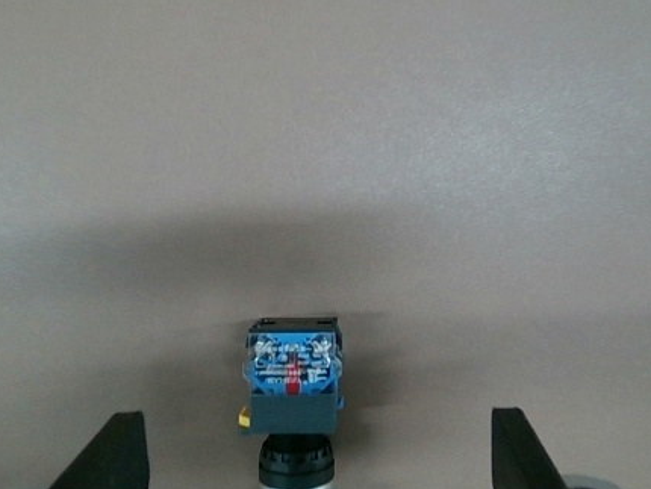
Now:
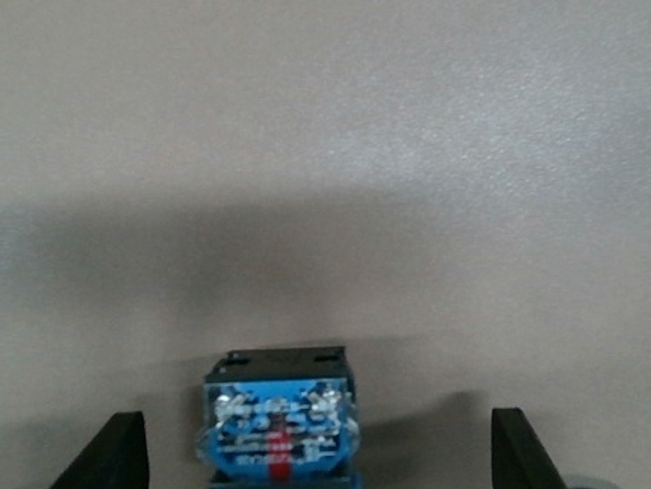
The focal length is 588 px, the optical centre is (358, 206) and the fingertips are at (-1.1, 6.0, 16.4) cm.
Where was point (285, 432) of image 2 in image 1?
[297, 364]
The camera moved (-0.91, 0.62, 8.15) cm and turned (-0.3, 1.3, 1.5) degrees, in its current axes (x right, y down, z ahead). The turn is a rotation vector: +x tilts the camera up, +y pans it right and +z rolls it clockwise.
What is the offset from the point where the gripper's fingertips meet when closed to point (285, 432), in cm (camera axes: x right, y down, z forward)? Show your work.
In image 1: (297, 364)
Lens distortion: small
With the camera's turn undone = (297, 364) rotated by (0.3, -1.3, -1.5) degrees = (288, 363)
Disparity in y = 363 - 432 = -69 px
Pixels from centre = 363 - 206 = 157 px
Depth = (focal length × move down - pixels from centre × move ahead) / disparity = (588 × 0.62 - 157 × 8.15) / (-69) = (364.56 - 1279.55) / (-69) = -914.99 / (-69) = 13.3 cm
Right of the camera = (x - centre x) × depth / focal length = (285 - 358) × 13.3 / 588 = -1.7 cm
Down from the camera = (y - centre y) × depth / focal length = (432 - 206) × 13.3 / 588 = 5.1 cm
From the fingertips = (right, down, depth) - fingertips = (-1.7, 5.1, 13.3) - (-1.1, 6.0, 16.4) = (-0.6, -0.9, -3.1) cm
Between the fingers? maybe
